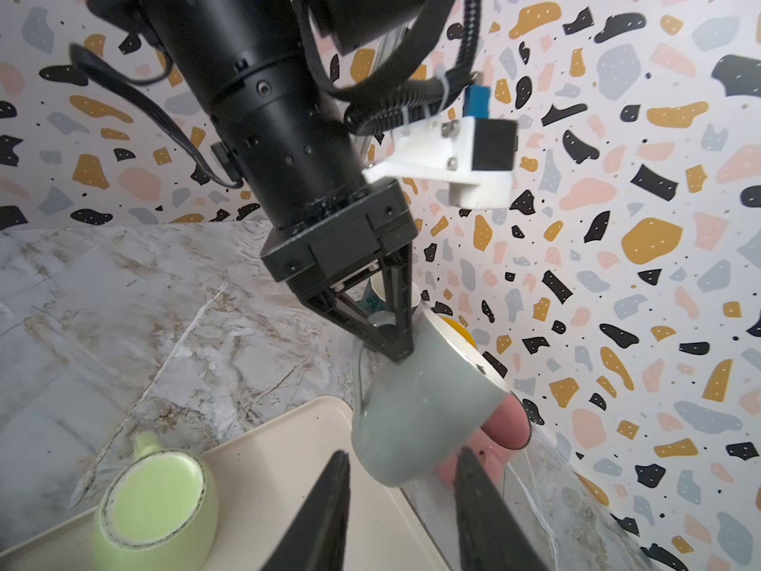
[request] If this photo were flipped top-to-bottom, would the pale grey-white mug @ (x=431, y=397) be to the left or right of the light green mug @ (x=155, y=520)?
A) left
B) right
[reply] B
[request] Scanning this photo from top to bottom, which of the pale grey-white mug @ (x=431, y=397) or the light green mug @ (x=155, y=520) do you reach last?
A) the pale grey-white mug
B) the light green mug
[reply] B
